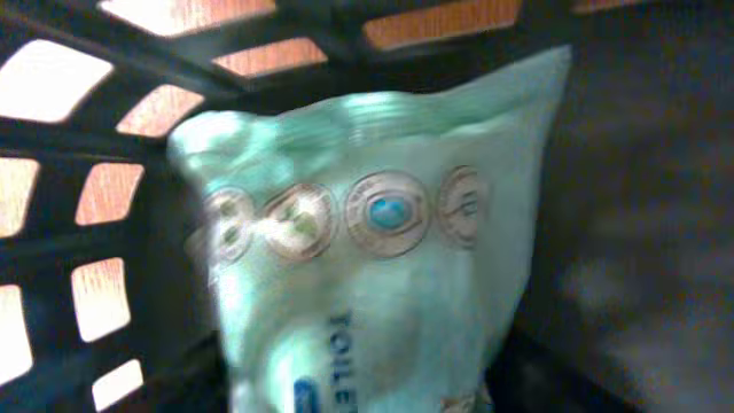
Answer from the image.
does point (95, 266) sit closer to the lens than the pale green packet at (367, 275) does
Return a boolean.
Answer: False
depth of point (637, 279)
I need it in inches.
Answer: About 3.4 inches
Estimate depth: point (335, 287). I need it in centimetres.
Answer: About 7.1 centimetres
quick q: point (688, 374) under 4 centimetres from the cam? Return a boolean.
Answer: False
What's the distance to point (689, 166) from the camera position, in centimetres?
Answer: About 8.2 centimetres
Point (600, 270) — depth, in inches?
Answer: About 3.5 inches
